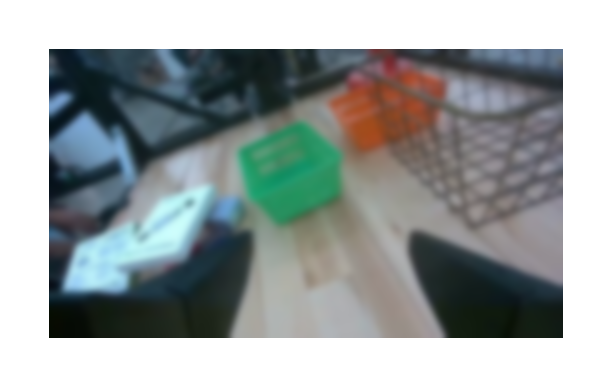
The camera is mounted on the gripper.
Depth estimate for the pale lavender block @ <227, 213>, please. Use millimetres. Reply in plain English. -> It's about 329 mm away.
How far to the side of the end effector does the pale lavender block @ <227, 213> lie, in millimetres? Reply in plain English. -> That's 111 mm left.
